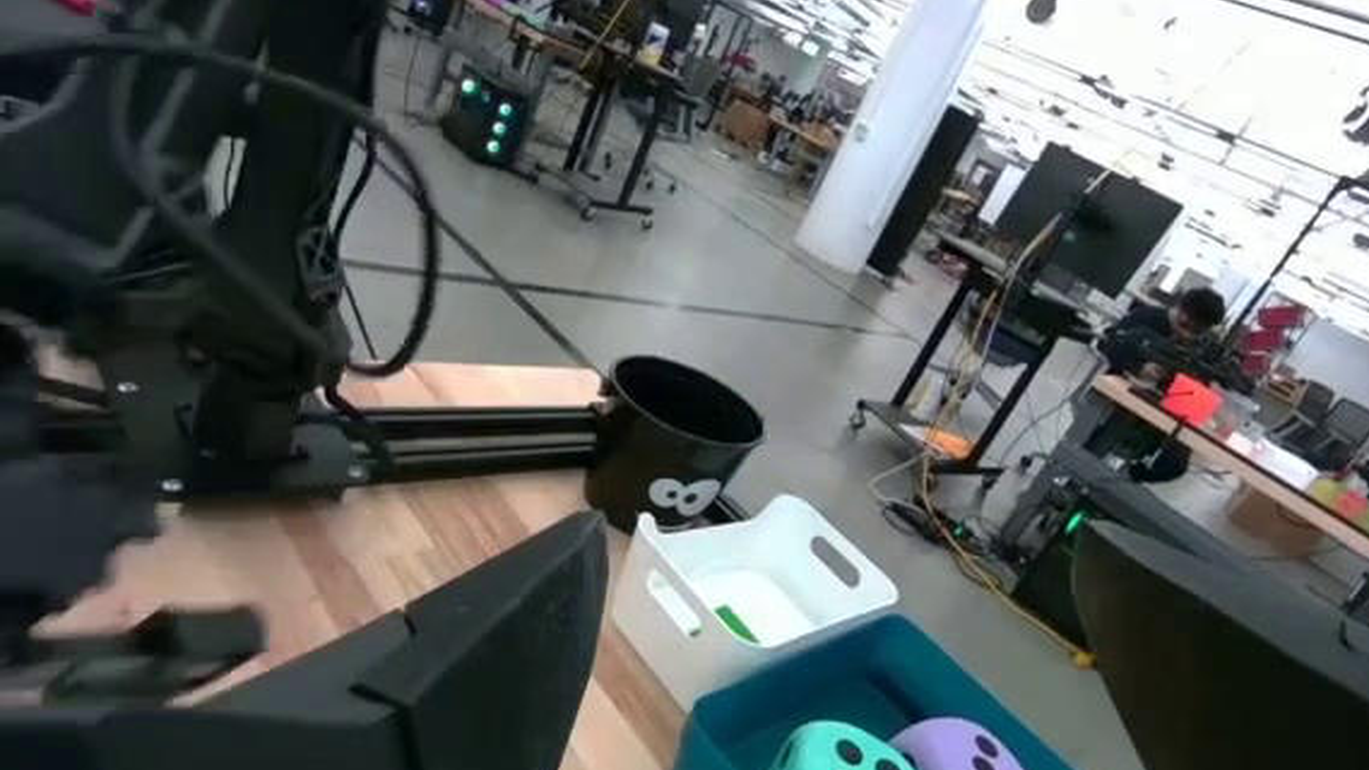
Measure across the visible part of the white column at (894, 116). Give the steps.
Real size ≈ 52.7 cm
Endpoints: (865, 102), (932, 135)
Size in the image = √((932 - 865)² + (135 - 102)²) = 75 px
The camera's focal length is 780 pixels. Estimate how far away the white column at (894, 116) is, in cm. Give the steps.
Distance from the camera = focal length · real size / size in the image = 780 · 52.7 / 75 = 548.1 cm
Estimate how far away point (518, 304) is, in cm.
333.9
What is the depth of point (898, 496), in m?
3.380
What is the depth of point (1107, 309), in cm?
348.9
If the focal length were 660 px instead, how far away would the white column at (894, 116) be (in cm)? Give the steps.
Distance from the camera = focal length · real size / size in the image = 660 · 52.7 / 75 = 463.8 cm
